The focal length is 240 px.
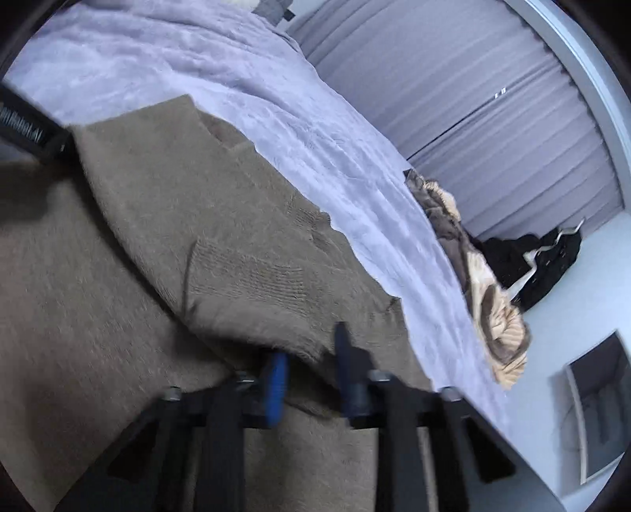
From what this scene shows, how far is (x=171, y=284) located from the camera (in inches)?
4.08

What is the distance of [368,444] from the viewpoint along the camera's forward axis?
131 mm

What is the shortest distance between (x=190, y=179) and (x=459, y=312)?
1.466 ft

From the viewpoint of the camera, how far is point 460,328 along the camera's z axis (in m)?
0.356

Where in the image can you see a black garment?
(540, 268)

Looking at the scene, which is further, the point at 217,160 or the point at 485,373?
the point at 485,373

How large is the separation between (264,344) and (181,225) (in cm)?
8.2

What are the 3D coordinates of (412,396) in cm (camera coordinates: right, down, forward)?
(3.5, 4.4, 7.0)

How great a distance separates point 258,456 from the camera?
0.297ft

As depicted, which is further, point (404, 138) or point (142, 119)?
point (404, 138)

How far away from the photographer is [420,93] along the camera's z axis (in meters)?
1.158

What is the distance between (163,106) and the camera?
0.158m

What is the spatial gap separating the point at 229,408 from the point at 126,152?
0.169m

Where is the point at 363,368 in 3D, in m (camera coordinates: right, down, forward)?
(0.021, 0.040, 0.089)

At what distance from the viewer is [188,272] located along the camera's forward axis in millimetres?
111

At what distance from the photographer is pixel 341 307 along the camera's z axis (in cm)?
17.7

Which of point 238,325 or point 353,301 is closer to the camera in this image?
point 238,325

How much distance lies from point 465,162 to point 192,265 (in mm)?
1727
